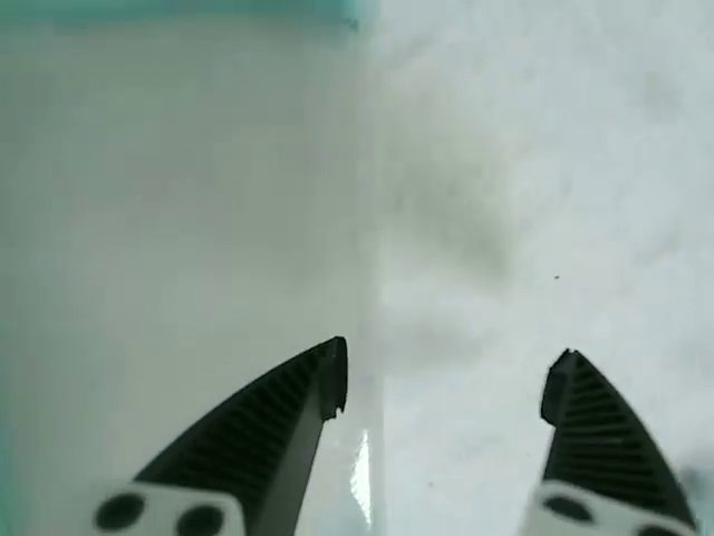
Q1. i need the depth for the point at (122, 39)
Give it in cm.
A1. About 13.5 centimeters from the camera.

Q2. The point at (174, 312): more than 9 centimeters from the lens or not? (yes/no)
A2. yes

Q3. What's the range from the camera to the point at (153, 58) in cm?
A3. I'd say 13.7 centimeters.

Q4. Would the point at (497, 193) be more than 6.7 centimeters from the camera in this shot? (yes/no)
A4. yes

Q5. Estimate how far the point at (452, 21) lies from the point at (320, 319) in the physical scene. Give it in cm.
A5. Estimated: 9.4 centimeters.

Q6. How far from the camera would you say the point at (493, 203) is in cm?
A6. The depth is 14.7 centimeters.

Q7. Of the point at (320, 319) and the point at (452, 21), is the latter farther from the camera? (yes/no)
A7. no

